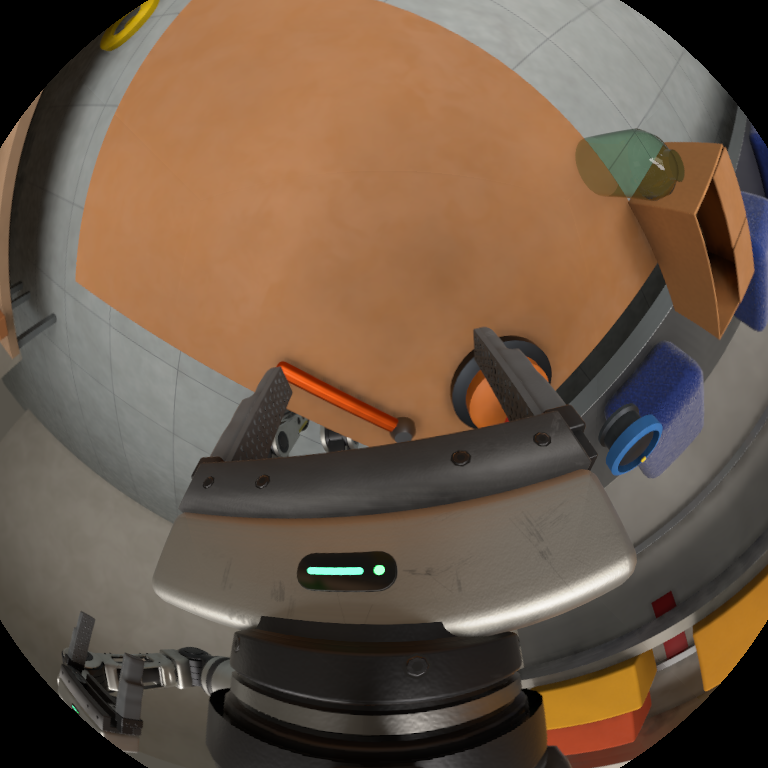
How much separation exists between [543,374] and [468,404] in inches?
3.09

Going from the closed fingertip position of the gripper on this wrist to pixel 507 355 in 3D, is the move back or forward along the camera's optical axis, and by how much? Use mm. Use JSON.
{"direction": "back", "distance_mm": 42}

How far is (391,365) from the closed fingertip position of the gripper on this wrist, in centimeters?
10.0

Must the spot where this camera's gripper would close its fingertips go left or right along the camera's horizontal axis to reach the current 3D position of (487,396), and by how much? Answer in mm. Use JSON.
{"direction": "right", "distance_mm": 97}

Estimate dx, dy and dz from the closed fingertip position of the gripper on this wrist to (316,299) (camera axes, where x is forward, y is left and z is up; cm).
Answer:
(6.2, 5.2, 5.8)

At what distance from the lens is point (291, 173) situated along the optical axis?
154 millimetres

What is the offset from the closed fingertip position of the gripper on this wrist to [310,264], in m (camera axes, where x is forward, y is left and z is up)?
(0.045, 0.055, 0.083)

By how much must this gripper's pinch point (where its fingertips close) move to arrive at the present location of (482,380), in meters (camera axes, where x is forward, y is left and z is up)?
(0.076, -0.091, -0.009)

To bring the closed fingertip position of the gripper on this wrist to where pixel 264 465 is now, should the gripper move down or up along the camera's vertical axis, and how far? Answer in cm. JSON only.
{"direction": "down", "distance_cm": 3.5}

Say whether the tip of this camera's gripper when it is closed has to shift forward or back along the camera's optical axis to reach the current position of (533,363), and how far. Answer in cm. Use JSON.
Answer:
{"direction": "forward", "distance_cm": 6.9}

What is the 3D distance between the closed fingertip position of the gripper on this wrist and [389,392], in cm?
11.8

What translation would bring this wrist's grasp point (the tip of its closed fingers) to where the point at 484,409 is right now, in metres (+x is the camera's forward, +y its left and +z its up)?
(0.089, -0.098, -0.036)

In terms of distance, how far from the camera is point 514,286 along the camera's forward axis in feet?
0.681

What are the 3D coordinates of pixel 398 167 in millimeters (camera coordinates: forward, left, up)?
(156, -11, 159)

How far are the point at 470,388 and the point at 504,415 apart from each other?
0.046m

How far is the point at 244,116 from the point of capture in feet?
0.389

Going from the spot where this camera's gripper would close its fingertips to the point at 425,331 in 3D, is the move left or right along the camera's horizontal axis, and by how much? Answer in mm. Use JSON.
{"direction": "right", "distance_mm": 40}

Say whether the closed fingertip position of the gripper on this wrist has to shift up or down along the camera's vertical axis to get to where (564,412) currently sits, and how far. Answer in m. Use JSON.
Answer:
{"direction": "down", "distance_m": 0.022}

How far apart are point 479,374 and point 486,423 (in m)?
0.052

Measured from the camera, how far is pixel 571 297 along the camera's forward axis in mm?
210
